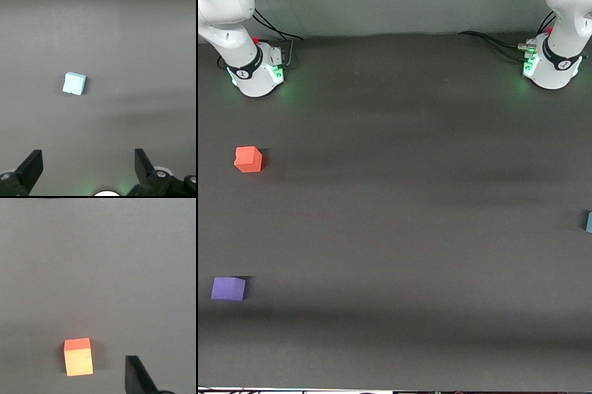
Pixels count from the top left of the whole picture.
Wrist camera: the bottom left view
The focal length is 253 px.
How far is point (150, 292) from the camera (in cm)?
60.2
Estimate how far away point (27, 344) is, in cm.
63.1
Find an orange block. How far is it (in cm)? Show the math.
Location: (78, 357)
Edge pixels: (76, 338), (79, 375)
Span in the image = √((79 − 76)² + (375 − 338)²) = 37 px
Real span ≈ 8.5 cm
Distance = focal length × real span / span in the image = 253 × 8.5 / 37 = 58.1 cm
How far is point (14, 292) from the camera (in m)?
0.614
